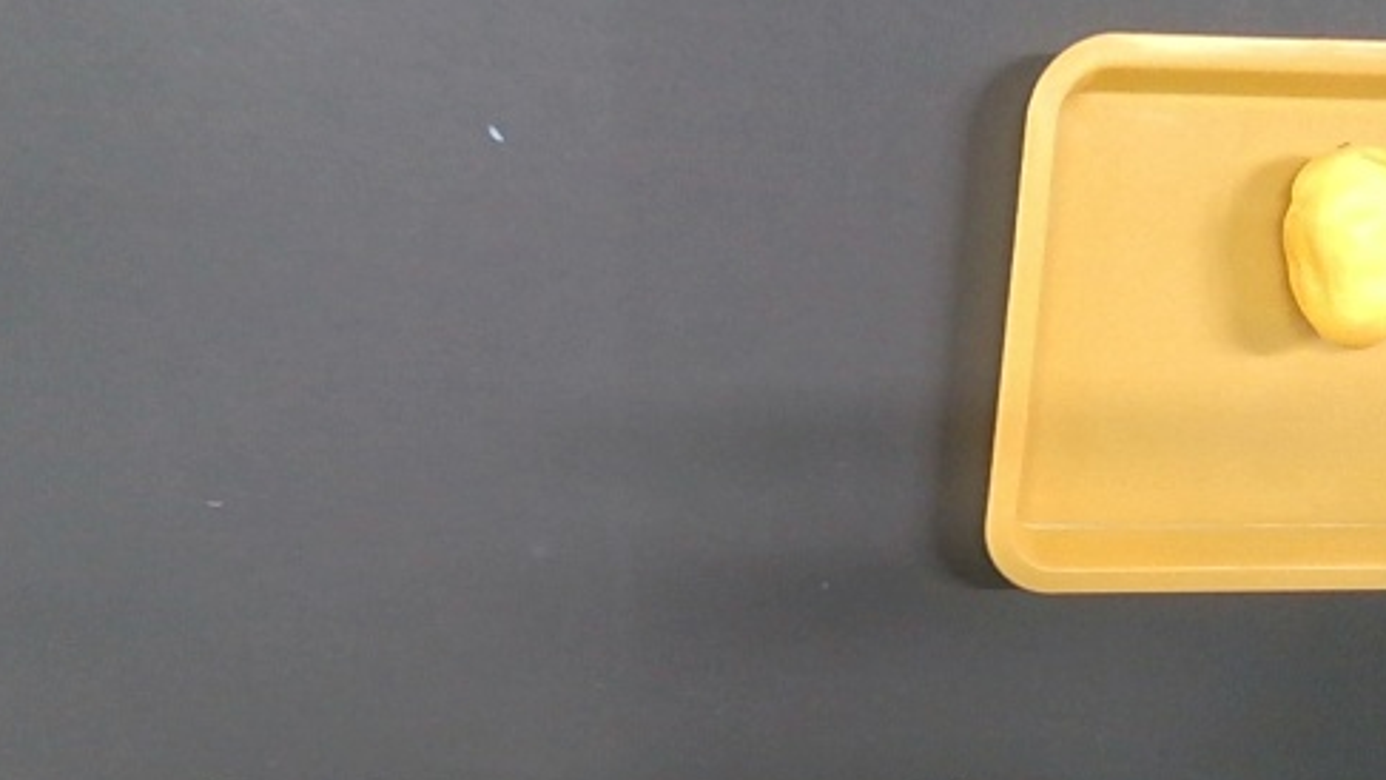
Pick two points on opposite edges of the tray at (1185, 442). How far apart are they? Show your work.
Physical span ≈ 26.7 cm
Opposite edges: (1275, 41), (1275, 587)
Span in pixels = 587 - 41 = 546 px
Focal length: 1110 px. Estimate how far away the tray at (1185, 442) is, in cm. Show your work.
Distance from the camera = focal length × physical span / span in pixels = 1110 × 26.7 / 546 = 54.3 cm
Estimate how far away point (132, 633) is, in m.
0.565
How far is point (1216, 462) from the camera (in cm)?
56.8
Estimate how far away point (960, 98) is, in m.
0.507
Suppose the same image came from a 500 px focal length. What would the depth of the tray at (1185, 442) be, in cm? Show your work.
Distance from the camera = focal length × physical span / span in pixels = 500 × 26.7 / 546 = 24.5 cm
